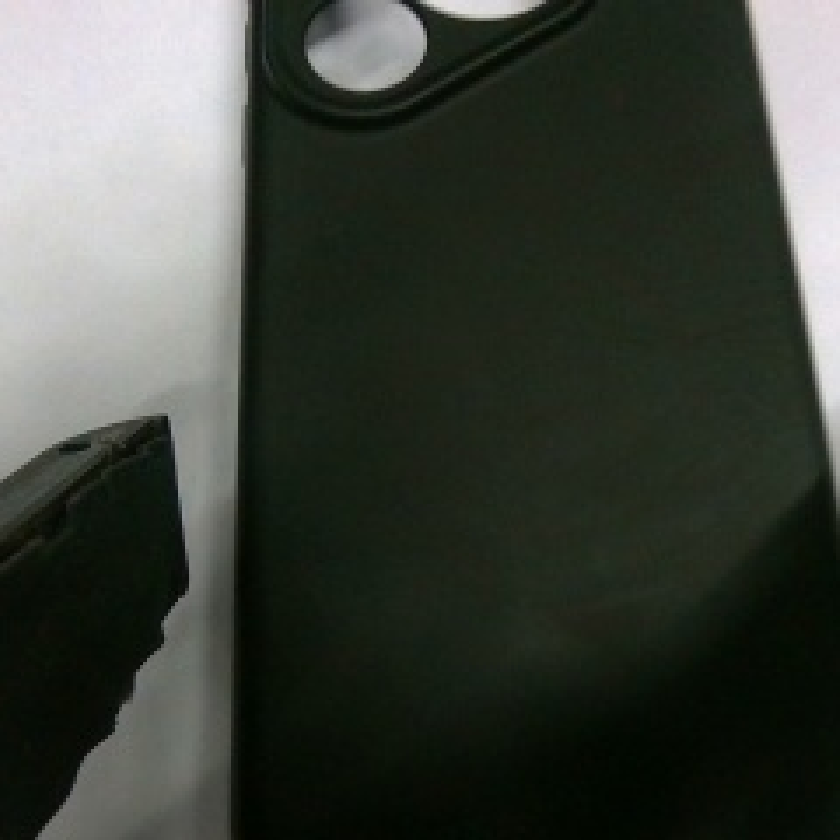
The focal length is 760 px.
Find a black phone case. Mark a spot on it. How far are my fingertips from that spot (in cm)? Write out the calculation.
Where the fingertips would meet: at (552, 464), depth ~ 11.2 cm
Black phone case: at (551, 656), depth ~ 8.5 cm
Forward = object depth - fingertip depth = 8.5 - 11.2 = -2.7 cm
Right of the fingertips ~ -0.3 cm
Down from the fingertips ~ 2.0 cm
Straight-line distance = sqrt(forward**2 + right**2 + down**2) = sqrt((-2.7)**2 + (-0.3)**2 + 2.0**2) = 3.4 cm
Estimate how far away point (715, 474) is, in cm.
10.2
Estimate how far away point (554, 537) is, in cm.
8.8
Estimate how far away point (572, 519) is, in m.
0.09
